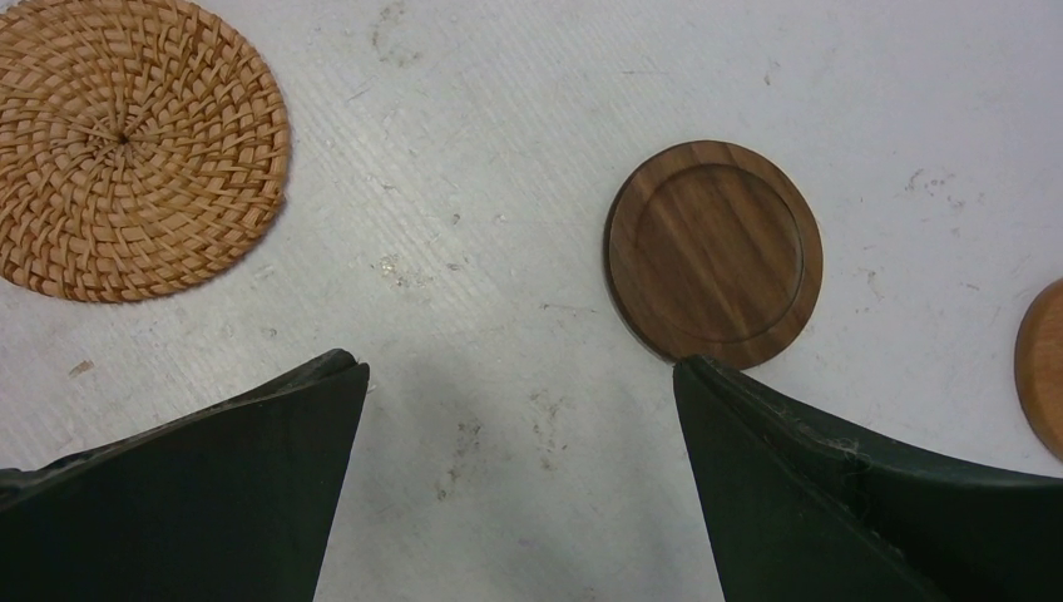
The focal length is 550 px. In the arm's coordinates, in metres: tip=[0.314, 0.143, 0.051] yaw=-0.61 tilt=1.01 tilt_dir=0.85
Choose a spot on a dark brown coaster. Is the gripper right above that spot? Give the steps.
Dark brown coaster: at (713, 247)
Where the gripper would land: (496, 367)
Error right in the picture ≈ 0.083 m
Error up in the picture ≈ 0.046 m
Picture right, in the arm's axes = (cos(yaw), sin(yaw)) = (cos(-0.61), sin(-0.61)) = (0.820, -0.573)
Picture up, in the arm's axes = (-sin(yaw), cos(yaw)) = (0.573, 0.820)
Move = error right * picture right + error up * picture up = 0.083 * (0.820, -0.573) + 0.046 * (0.573, 0.820) = (0.094, -0.010) m
Target = tip + move = (0.314, 0.143) + (0.094, -0.010) = (0.408, 0.133) m
Length of the move = sqrt(0.094^2 + (-0.010)^2) = 0.095 m
Lined up (within 0.02 m)? 0.095 >= 0.02, so no
